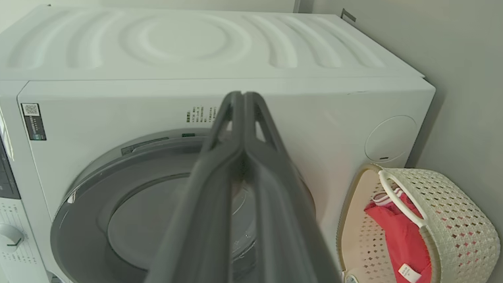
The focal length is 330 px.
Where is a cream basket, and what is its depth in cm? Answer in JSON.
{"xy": [459, 234], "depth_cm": 42.9}
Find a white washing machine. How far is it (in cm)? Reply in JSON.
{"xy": [78, 104], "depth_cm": 48.5}
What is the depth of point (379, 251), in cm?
63.6
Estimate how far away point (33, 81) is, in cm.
51.0
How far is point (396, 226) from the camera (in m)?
0.555
